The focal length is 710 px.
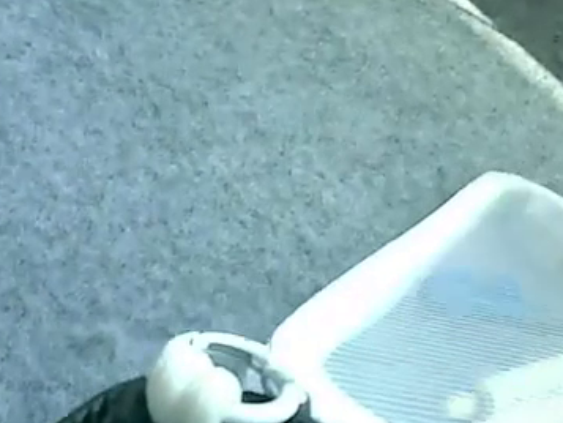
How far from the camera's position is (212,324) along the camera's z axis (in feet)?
0.760

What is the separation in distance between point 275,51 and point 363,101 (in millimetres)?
46

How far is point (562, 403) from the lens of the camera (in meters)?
0.244

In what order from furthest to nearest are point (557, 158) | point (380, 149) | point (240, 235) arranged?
point (557, 158)
point (380, 149)
point (240, 235)

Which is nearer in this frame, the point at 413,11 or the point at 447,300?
the point at 447,300

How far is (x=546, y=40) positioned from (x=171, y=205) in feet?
0.790

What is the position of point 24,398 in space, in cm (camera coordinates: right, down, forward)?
(-7.4, 5.4, 19.9)

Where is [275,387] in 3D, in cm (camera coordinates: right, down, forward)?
(-0.1, 3.2, 12.6)

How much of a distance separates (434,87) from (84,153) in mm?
169

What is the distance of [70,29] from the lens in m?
0.301

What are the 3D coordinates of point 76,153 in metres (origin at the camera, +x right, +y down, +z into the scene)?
(-0.076, -0.021, 0.260)

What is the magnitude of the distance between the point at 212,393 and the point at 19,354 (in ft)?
0.399

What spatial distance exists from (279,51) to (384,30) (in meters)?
0.061

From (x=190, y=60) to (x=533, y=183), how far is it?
15.8 cm

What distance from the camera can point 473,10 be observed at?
1.290 feet

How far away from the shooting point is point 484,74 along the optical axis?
0.360 m

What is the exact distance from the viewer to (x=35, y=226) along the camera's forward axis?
0.775 feet

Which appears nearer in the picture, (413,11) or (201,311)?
(201,311)

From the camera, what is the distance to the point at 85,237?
9.41 inches

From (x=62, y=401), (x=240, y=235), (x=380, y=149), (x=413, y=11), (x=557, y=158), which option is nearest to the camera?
(x=62, y=401)

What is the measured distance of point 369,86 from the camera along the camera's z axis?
33.0 centimetres

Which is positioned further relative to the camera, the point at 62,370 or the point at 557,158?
the point at 557,158

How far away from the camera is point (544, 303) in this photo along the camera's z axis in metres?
0.272
